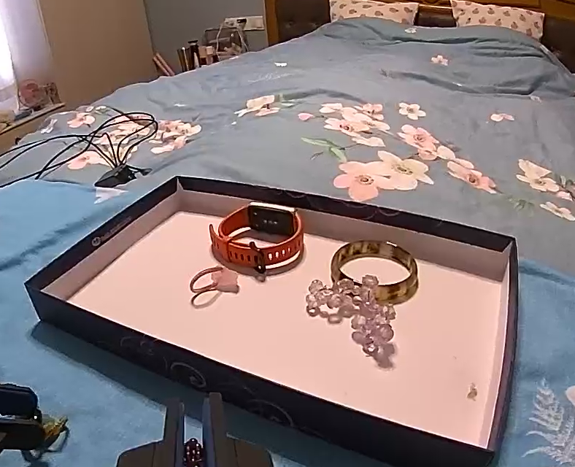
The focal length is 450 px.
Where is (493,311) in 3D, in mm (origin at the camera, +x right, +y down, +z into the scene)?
(140, 46, 276)

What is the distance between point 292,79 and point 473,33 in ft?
3.632

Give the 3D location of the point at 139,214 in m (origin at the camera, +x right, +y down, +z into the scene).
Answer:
(-0.125, -0.018, 0.368)

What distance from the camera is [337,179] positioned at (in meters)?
0.579

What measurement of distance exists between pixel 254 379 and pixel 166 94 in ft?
3.921

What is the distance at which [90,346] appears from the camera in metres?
0.257

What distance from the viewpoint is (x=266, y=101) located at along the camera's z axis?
95.4 centimetres

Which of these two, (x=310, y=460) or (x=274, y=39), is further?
(x=274, y=39)

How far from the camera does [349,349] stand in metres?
0.253

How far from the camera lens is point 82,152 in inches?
35.02

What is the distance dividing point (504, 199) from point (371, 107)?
14.42 inches

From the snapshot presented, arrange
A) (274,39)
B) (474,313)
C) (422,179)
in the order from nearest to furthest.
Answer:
(474,313) < (422,179) < (274,39)

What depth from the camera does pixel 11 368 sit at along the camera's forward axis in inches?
9.31

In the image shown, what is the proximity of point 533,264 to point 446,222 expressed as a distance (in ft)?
0.260

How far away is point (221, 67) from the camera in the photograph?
148.4 centimetres

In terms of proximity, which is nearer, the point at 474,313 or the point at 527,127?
the point at 474,313

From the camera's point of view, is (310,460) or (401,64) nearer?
(310,460)

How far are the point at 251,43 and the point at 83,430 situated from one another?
2620 mm

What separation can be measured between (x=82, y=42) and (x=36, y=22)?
325mm

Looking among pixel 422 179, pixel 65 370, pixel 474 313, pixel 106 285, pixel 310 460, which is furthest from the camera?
pixel 422 179

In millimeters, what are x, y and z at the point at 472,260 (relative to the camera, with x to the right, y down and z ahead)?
(138, 15, 312)

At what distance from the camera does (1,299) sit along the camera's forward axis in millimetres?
302

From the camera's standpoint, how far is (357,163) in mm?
613
